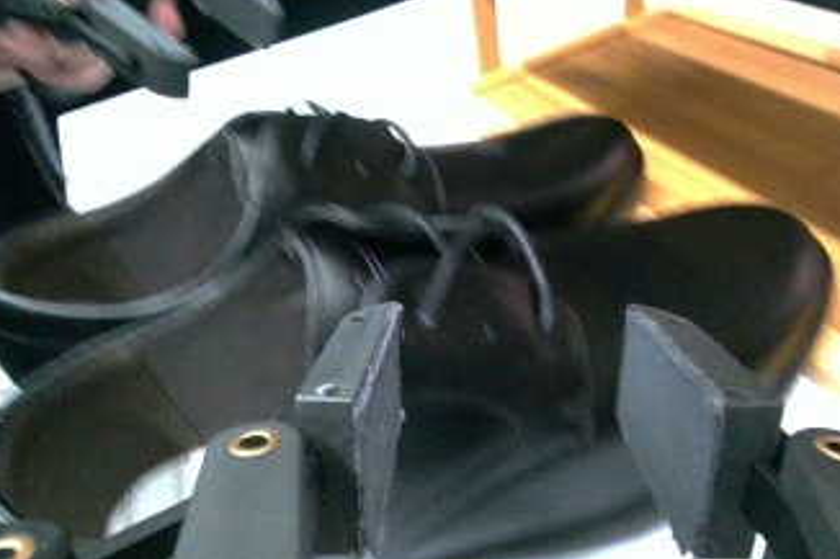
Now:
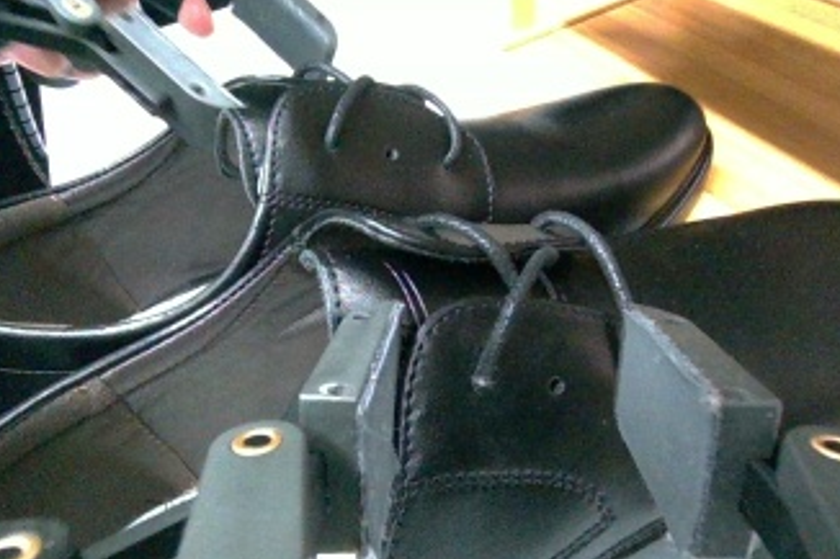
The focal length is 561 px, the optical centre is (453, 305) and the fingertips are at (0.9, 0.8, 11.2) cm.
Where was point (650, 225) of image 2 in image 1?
[583, 227]
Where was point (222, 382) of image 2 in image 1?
[221, 346]
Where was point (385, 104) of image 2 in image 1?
[352, 130]
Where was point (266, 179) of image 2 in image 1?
[257, 182]
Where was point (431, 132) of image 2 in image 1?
[391, 151]
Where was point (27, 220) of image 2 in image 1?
[64, 226]
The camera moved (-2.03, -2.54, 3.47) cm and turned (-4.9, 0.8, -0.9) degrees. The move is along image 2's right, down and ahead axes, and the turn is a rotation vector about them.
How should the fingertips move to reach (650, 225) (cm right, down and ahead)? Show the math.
Match in image 1: (583, 227)
Lens distortion: small
Corrected for the turn = (583, 227) rotated by (4.9, -0.8, 0.9) degrees = (578, 180)
Shift in x = 578 − 650 = -72 px
Pixels from centre = 578 − 453 = 125 px
Depth = (focal length × move right − pixels from centre × move ahead) ÷ shift = (561 × (-2.03) − 125 × 3.47) ÷ (-72) = (-1138.83 − 433.75) ÷ (-72) = -1572.58 ÷ (-72) = 21.8 cm
Right of the camera = (x − centre x) × depth ÷ focal length = (650 − 453) × 21.8 ÷ 561 = 7.7 cm
Down from the camera = (y − centre y) × depth ÷ focal length = (225 − 305) × 21.8 ÷ 561 = -3.1 cm
From the fingertips = (right, down, depth) − fingertips = (7.7, -3.1, 21.8) − (0.9, 0.8, 11.2) = (6.8, -3.9, 10.6) cm
If I closed now, would that point be between the fingertips? no
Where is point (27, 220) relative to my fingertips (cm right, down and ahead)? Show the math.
Match in image 1: (64, 226)
Lens distortion: small
Corrected for the turn = (64, 226) rotated by (4.9, -0.8, 0.9) degrees = (47, 169)
Shift in y = 169 − 220 = -51 px
Pixels from centre = 169 − 305 = -136 px
Depth = (focal length × move down − pixels from centre × move ahead) ÷ shift = (561 × (-2.54) − (-136) × 3.47) ÷ (-51) = (-1424.94 − (-471.92)) ÷ (-51) = -953.02 ÷ (-51) = 18.7 cm
Right of the camera ≈ -14.4 cm
Down from the camera ≈ -2.9 cm
From the fingertips = (right, down, depth) − fingertips = (-14.4, -2.9, 18.7) − (0.9, 0.8, 11.2) = (-15.3, -3.7, 7.5) cm
If I closed now, would that point be between the fingertips? no
